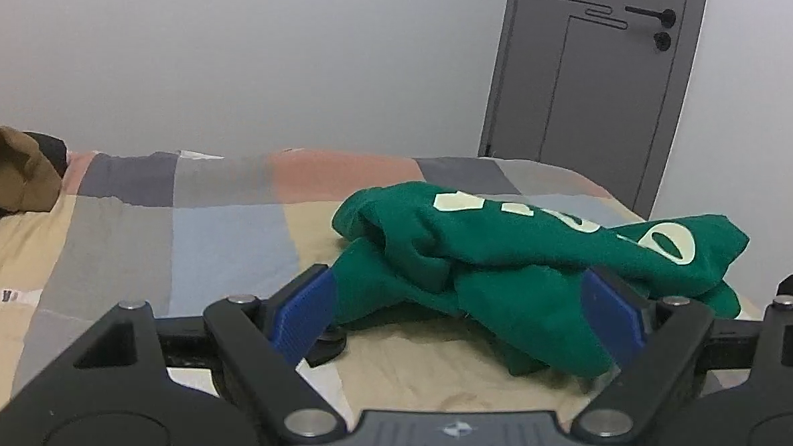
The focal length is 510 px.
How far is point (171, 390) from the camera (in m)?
0.061
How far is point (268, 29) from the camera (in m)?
1.670
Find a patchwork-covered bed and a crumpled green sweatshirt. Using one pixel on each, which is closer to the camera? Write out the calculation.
Patchwork-covered bed: at (207, 233), depth ≈ 63.4 cm
Crumpled green sweatshirt: at (528, 266), depth ≈ 53.4 cm
Comparison: 53.4 < 63.4
Closer to the camera: crumpled green sweatshirt
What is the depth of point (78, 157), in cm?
69.3
